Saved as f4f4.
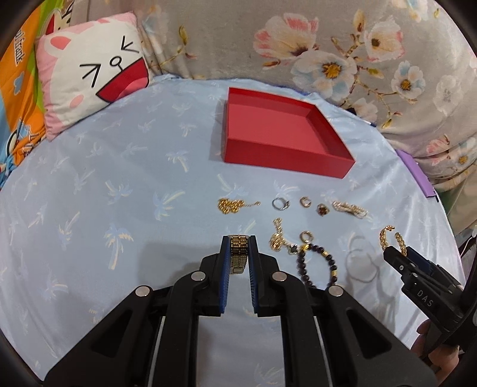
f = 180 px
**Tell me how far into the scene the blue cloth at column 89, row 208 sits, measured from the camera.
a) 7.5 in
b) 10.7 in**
a) 7.5 in

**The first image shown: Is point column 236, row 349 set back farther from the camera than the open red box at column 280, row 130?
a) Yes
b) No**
b) No

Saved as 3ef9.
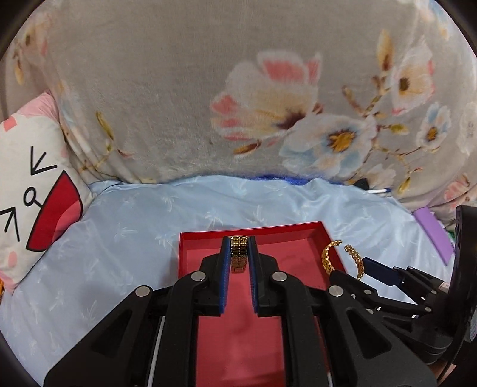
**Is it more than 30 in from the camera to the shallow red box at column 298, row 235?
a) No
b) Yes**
a) No

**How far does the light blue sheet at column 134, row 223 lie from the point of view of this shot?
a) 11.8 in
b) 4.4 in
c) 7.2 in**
a) 11.8 in

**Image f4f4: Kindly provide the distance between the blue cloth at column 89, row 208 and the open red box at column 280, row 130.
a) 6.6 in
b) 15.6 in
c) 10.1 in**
b) 15.6 in

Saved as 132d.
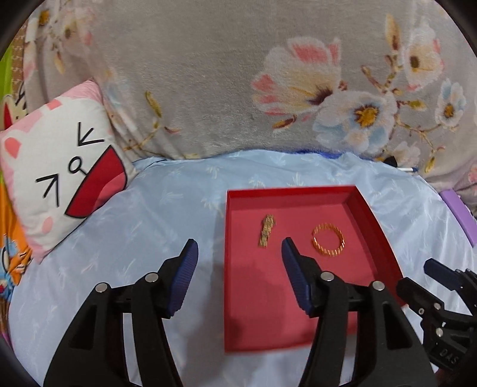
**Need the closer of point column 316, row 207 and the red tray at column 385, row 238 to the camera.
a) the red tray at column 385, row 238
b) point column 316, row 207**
a) the red tray at column 385, row 238

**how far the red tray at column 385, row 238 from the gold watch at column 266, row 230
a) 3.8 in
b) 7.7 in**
b) 7.7 in

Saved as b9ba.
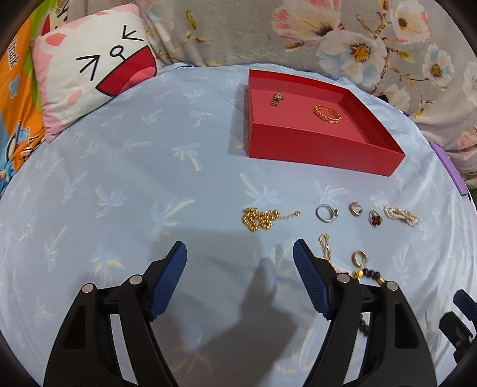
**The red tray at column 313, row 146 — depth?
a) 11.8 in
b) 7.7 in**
b) 7.7 in

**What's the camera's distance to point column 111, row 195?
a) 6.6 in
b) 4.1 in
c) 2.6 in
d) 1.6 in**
a) 6.6 in

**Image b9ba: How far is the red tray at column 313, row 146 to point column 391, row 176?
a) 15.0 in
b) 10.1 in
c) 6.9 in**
c) 6.9 in

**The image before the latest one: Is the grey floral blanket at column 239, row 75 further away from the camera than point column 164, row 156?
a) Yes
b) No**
b) No

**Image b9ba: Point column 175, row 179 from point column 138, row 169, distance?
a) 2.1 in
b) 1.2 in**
a) 2.1 in

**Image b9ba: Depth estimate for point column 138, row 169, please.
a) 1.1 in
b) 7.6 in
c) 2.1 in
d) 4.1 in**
b) 7.6 in

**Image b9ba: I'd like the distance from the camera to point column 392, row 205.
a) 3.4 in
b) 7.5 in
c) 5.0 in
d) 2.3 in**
b) 7.5 in

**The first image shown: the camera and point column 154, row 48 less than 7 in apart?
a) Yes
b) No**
b) No

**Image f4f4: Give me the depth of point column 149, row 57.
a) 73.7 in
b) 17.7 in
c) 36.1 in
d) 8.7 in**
b) 17.7 in

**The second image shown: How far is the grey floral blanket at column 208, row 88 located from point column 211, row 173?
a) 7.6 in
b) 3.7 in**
a) 7.6 in

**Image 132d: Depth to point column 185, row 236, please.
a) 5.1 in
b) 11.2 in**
b) 11.2 in

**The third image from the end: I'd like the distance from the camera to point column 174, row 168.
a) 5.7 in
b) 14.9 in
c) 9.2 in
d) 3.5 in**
b) 14.9 in

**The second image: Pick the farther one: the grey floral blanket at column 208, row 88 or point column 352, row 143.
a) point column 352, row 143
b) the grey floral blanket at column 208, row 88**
a) point column 352, row 143

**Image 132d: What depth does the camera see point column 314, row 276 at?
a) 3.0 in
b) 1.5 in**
a) 3.0 in

